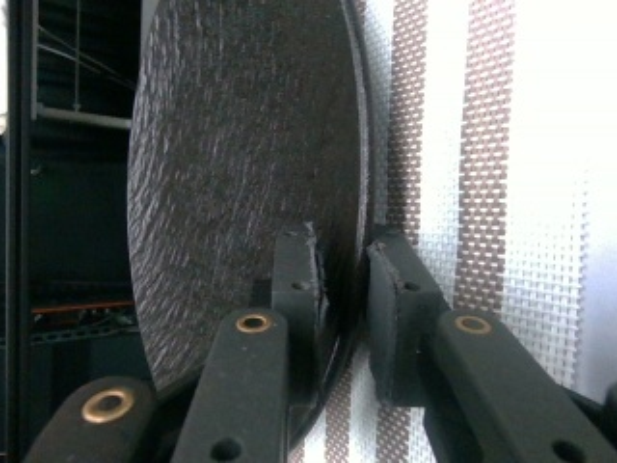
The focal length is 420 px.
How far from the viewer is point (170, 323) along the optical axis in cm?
21.8

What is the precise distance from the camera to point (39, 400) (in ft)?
2.961

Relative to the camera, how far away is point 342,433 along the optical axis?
5.15 inches

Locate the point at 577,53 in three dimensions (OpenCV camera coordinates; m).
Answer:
(0.050, -0.033, 0.078)

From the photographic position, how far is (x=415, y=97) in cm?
10.8

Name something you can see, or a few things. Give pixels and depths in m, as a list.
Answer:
- plate (249,174): 0.162 m
- mat (509,193): 0.088 m

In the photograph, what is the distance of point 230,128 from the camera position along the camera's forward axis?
0.174m

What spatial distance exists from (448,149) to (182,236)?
0.504 feet

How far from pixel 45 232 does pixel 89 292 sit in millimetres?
247

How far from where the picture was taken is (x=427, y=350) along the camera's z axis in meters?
0.071

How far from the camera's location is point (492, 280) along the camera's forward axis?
91 mm

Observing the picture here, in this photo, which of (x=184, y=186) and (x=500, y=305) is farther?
(x=184, y=186)

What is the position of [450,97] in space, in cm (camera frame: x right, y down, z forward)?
(3.4, -3.2, 10.0)

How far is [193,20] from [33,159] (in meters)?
1.096

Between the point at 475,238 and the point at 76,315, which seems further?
the point at 76,315

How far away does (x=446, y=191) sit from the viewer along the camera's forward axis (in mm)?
101

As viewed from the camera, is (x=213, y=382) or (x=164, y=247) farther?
(x=164, y=247)

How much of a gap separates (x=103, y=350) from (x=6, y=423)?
0.803 feet
